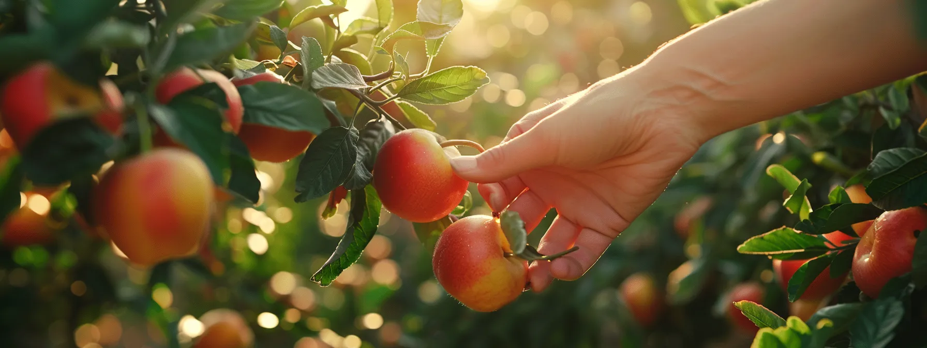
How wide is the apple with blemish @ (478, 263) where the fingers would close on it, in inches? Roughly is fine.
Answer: 2 in.
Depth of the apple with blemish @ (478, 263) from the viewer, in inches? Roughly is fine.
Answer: 25 in.
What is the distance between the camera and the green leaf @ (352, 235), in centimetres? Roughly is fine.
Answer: 62 cm.
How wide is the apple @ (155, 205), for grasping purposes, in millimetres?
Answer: 61 mm.
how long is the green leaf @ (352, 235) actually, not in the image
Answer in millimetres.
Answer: 76 mm.
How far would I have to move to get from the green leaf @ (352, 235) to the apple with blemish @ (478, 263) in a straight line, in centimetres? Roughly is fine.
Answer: 9 cm.
